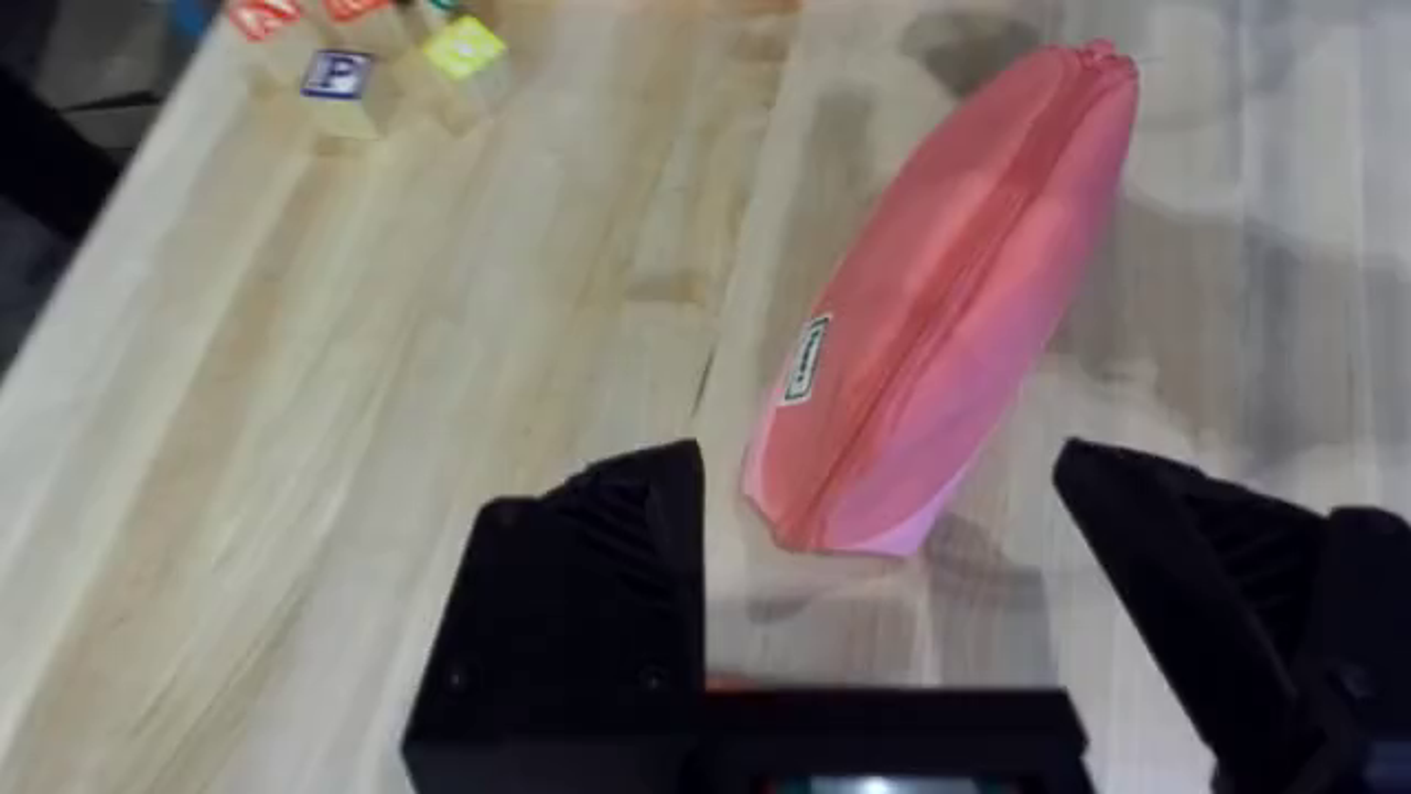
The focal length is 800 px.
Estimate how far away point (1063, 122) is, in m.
0.298
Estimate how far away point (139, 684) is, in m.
0.319
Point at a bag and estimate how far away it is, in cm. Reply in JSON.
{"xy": [949, 287], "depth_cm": 27.5}
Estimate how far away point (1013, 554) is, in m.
0.327
